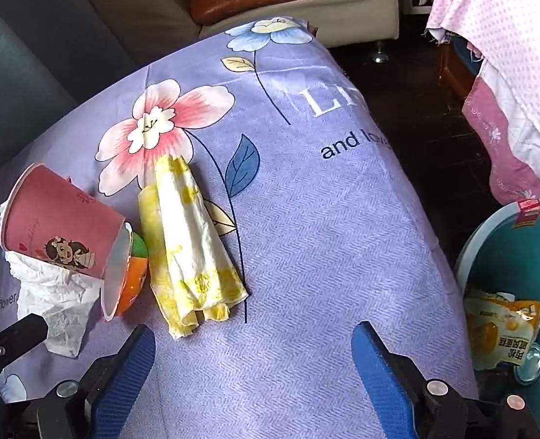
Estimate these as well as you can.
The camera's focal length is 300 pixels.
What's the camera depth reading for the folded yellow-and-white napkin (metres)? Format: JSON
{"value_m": 0.18}

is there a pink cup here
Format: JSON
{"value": true}

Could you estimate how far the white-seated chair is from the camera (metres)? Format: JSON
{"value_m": null}

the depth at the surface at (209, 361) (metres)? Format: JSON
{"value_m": 0.17}

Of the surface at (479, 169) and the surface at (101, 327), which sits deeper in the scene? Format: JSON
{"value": "surface at (479, 169)"}

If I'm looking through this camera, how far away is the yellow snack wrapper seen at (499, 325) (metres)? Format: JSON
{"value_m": 0.26}

